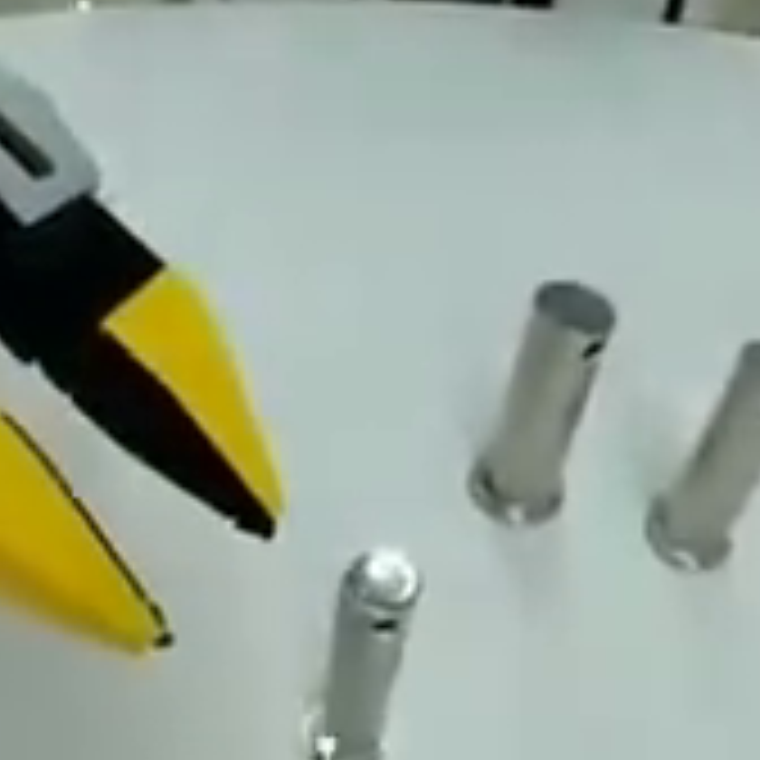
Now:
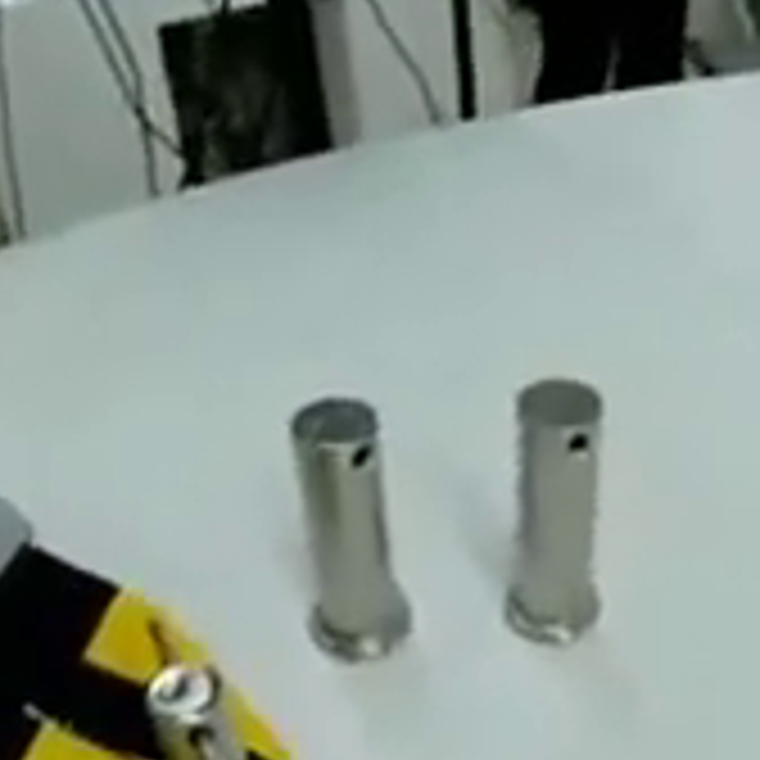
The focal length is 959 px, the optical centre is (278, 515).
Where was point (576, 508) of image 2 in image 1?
[751, 461]
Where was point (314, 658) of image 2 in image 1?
[465, 505]
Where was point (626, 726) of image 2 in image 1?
[721, 668]
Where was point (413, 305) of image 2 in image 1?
[621, 194]
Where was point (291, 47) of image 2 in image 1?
out of view
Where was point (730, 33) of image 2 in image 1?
out of view
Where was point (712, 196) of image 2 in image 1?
out of view
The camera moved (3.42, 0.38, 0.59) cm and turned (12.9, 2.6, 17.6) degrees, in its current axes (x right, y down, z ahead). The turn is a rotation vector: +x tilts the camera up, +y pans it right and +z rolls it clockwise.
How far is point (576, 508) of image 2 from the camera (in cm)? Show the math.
In image 1: (751, 461)
Lens distortion: too large to triangulate
Estimated depth: about 21.0 cm
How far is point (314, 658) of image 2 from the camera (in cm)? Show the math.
In image 1: (465, 505)
Lens distortion: small
With the camera's turn undone = (465, 505) rotated by (-12.9, -2.6, -17.6) degrees = (445, 669)
Disparity in x = 445 - 314 = 131 px
Pixels from centre = 445 - 278 = 167 px
Depth = (focal length * move right - pixels from centre * move ahead) / disparity = (959 * 3.42 - 167 * 0.59) / 131 = (3279.78 - 98.53) / 131 = 3181.25 / 131 = 24.3 cm
